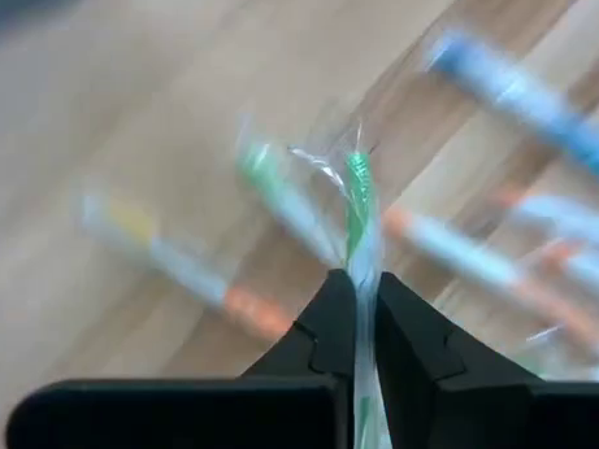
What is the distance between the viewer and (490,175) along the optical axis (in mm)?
192

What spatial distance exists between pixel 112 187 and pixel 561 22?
22.6cm

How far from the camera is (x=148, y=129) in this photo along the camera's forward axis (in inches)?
7.14

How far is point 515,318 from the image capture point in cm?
18.8

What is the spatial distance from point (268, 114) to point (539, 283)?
14.7 cm

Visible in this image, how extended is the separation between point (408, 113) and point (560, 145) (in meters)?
0.077

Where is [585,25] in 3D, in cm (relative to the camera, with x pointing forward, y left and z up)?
(20.2, -14.4, 10.0)

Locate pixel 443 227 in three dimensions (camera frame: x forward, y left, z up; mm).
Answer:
(189, -66, -1)

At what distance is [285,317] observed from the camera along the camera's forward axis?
0.180 m

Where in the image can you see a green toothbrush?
[356, 201]

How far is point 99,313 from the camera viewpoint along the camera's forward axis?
17.4 cm

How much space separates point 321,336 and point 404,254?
0.405 feet

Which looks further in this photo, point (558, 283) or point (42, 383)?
point (558, 283)

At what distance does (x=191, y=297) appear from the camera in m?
0.177

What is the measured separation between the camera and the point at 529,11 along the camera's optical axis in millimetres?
200

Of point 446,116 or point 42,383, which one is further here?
point 446,116

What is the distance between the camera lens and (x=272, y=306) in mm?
180
